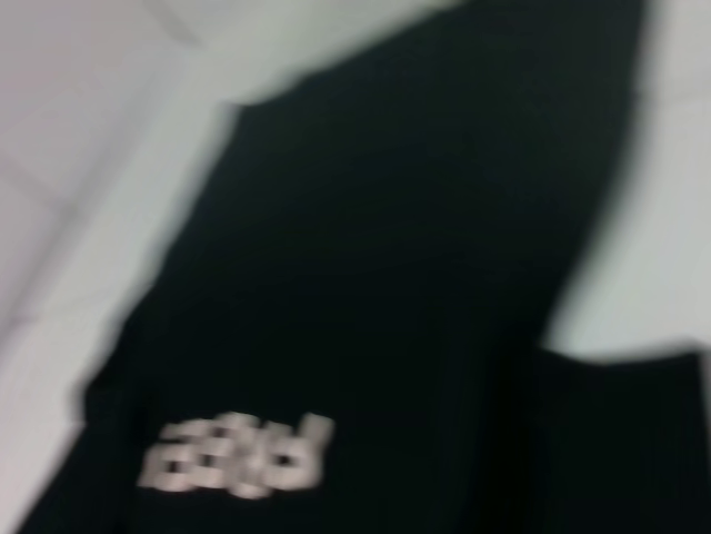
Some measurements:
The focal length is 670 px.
1. Taking 39 cm as the threshold, is the surface at x=202, y=373 beyond it from the camera? Format: JSON
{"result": true}
2. Check whether the distance from the camera to the surface at x=643, y=61 is below 30 cm. Format: JSON
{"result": false}
3. What's the depth of the surface at x=122, y=453 in this frame? Report lengths in centimetres. Format: JSON
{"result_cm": 58.3}
4. Is the surface at x=110, y=210 set back farther from the camera than the surface at x=337, y=328? Format: JSON
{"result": true}
